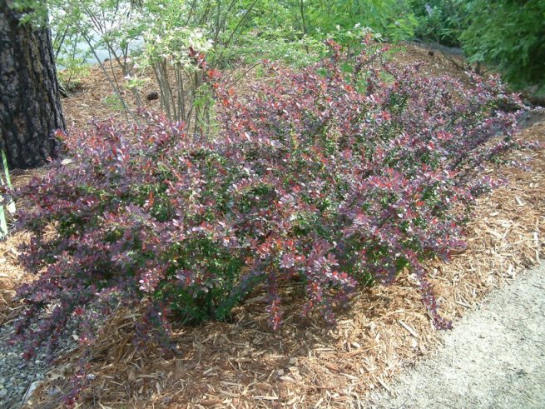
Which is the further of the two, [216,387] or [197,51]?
[197,51]

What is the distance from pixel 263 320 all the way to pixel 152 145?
45.0 inches

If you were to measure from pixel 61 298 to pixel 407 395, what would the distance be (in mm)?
1720

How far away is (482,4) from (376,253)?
18.4 feet

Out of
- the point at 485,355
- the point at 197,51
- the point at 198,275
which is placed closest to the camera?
the point at 198,275

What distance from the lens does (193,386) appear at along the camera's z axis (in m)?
2.58

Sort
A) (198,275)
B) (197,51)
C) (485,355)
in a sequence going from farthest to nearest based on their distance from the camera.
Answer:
(197,51)
(485,355)
(198,275)

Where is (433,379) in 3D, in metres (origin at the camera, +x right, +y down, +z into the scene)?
(0.82, 0.90, 2.73)

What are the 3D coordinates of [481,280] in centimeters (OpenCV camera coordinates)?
(136, 49, 347)

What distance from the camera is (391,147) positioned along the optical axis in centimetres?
315

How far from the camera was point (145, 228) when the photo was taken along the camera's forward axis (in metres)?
2.40

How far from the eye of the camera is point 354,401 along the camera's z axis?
2.55 metres

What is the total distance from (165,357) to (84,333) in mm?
571

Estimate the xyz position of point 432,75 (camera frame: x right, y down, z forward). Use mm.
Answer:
(2797, -2258, 9336)

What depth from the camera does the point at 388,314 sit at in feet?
10.1

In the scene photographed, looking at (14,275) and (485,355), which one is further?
(14,275)

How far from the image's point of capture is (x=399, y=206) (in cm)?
266

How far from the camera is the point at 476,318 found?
126 inches

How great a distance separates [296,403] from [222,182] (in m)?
1.13

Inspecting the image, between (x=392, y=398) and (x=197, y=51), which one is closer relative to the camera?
(x=392, y=398)

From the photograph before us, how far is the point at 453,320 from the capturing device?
3.17 m

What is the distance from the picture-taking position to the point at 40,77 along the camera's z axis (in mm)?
4852

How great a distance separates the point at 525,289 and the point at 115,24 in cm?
334
